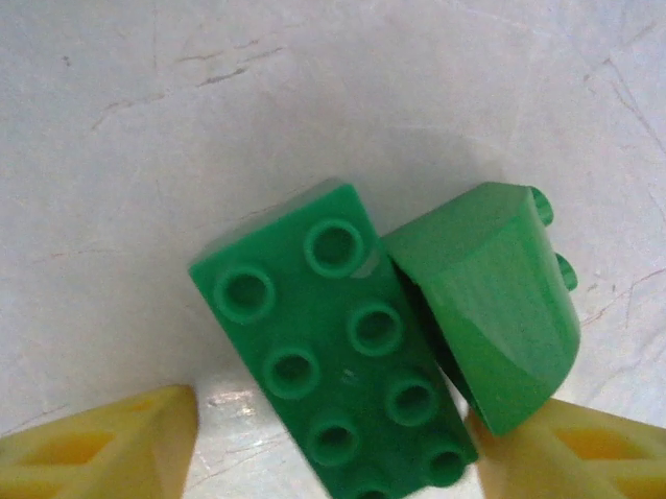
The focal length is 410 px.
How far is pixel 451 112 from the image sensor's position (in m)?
0.086

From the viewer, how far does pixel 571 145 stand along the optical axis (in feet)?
0.299

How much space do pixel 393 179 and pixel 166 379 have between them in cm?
6.7

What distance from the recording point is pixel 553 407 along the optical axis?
0.076m

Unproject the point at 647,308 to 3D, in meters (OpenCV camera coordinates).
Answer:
(0.079, 0.015, 0.103)

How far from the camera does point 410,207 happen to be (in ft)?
0.294

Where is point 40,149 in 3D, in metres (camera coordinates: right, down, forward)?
(-0.057, -0.019, 0.078)

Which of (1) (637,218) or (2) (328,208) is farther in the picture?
(1) (637,218)

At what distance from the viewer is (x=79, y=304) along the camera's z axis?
0.279ft

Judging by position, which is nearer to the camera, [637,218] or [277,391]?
[277,391]

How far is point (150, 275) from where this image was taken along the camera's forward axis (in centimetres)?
8.6

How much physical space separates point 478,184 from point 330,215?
4.1 cm

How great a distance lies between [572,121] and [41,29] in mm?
108

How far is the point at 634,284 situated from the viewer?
101mm

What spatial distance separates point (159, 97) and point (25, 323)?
0.180ft

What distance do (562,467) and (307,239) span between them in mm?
50

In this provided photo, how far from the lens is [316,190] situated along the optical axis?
85mm

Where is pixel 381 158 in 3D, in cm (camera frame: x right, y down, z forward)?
(1.0, -1.9, 8.6)

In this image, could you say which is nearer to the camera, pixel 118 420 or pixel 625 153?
pixel 118 420

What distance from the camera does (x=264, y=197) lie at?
85mm

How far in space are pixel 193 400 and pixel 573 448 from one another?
0.074m
